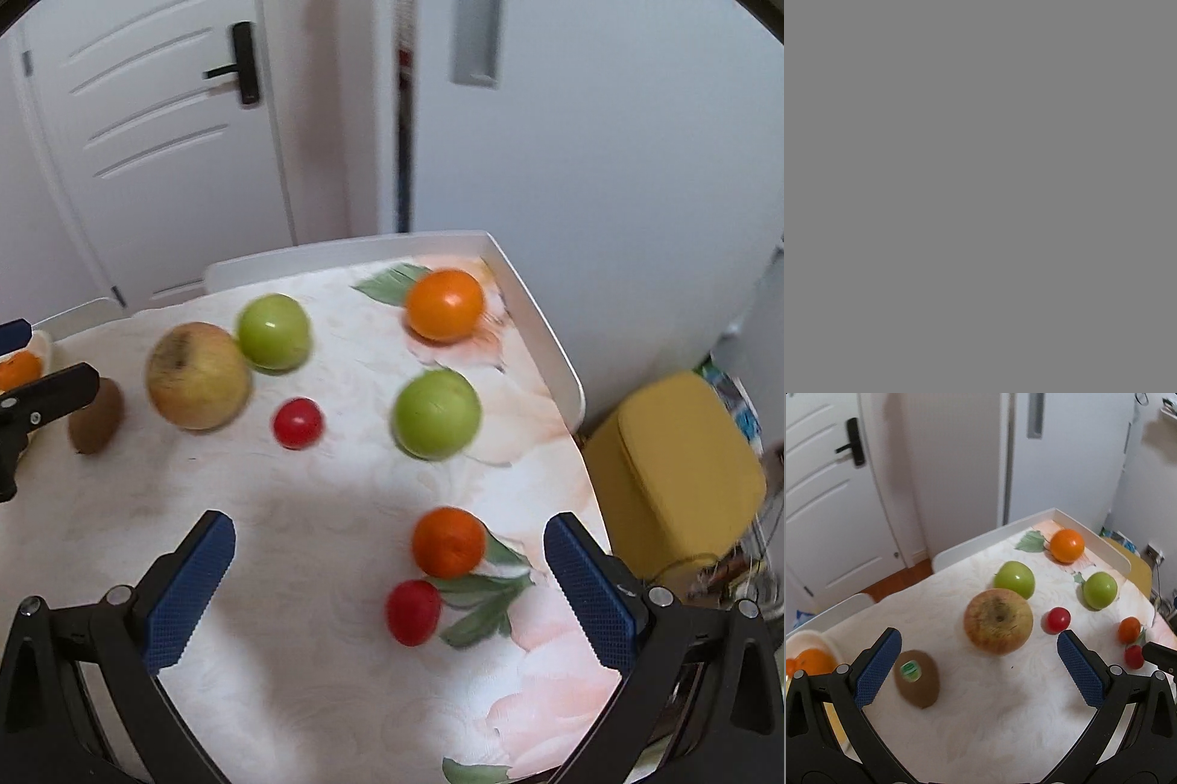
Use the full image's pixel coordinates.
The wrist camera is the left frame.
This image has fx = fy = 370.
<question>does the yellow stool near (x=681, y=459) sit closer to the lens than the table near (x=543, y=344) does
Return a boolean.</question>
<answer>false</answer>
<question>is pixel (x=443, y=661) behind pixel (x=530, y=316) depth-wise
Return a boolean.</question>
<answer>false</answer>
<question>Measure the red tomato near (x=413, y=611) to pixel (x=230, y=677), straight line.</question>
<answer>Roughly 110 mm.</answer>
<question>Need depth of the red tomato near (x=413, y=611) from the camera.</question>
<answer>150 mm from the camera.</answer>
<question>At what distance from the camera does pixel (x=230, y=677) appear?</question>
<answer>Estimated at 141 mm.</answer>
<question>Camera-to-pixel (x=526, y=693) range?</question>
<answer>Close to 137 mm.</answer>
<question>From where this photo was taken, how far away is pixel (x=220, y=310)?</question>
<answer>Estimated at 304 mm.</answer>
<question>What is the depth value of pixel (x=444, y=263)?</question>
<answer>326 mm.</answer>
